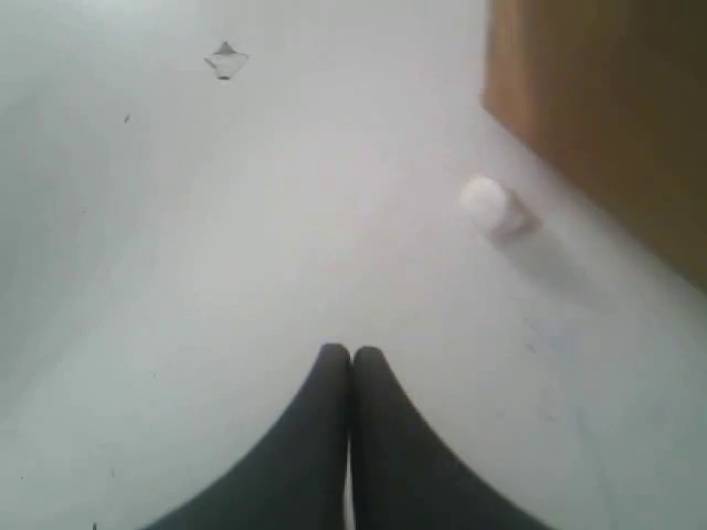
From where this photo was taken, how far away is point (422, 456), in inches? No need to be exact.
3 inches
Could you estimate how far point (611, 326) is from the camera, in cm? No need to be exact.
23 centimeters
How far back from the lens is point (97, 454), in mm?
273 millimeters
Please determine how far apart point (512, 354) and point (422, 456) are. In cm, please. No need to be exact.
17 centimeters
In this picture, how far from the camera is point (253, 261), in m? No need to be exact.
0.28 meters
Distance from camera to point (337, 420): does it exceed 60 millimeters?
yes
